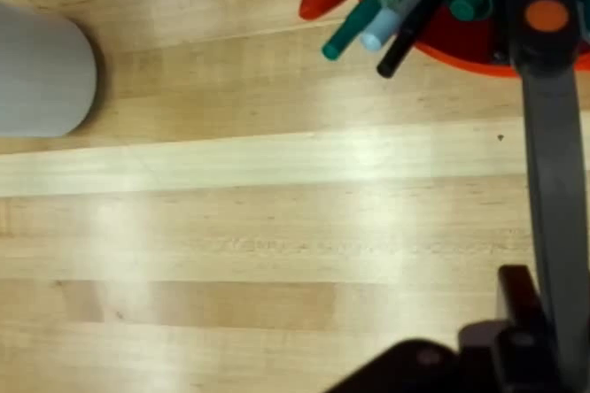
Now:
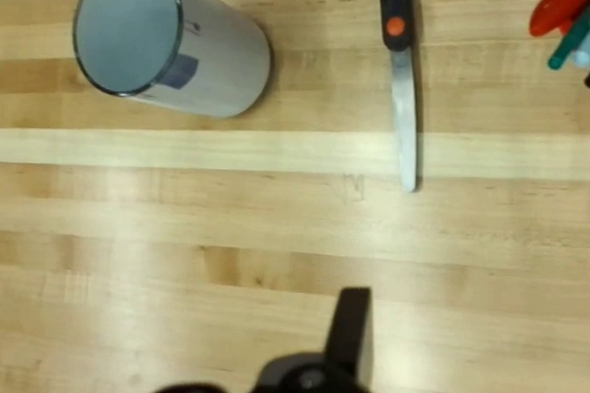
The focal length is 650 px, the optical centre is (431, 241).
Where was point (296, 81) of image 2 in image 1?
[130, 87]
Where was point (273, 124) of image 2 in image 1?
[112, 138]
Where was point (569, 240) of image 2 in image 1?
[438, 246]
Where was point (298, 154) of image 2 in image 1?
[142, 170]
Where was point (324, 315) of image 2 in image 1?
[191, 349]
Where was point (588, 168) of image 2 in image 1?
[451, 161]
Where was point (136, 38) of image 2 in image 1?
out of view
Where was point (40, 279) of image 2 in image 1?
out of view
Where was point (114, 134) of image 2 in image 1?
out of view
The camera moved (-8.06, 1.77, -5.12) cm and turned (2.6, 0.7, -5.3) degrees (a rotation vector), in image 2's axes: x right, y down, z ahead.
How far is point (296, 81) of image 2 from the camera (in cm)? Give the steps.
Same point in image 1: (130, 87)
Lens distortion: small
With the camera's turn undone = (130, 87) rotated by (-2.6, -0.7, 5.3) degrees = (138, 90)
Parallax in x = 138 - 296 = -158 px
Pixels from centre = 138 - 431 = -293 px
Depth = (focal length * move right - pixels from centre * move ahead) / parallax = (650 * (-8.06) - (-293) * (-5.12)) / (-158) = (-5239 - 1500.16) / (-158) = -6739.16 / (-158) = 42.7 cm
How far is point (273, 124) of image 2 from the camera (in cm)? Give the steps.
Same point in image 1: (112, 138)
Lens distortion: small
With the camera's turn undone = (112, 138) rotated by (-2.6, -0.7, 5.3) degrees = (114, 138)
Parallax in x = 114 - 273 = -159 px
Pixels from centre = 114 - 431 = -317 px
Depth = (focal length * move right - pixels from centre * move ahead) / parallax = (650 * (-8.06) - (-317) * (-5.12)) / (-159) = (-5239 - 1623.04) / (-159) = -6862.04 / (-159) = 43.2 cm
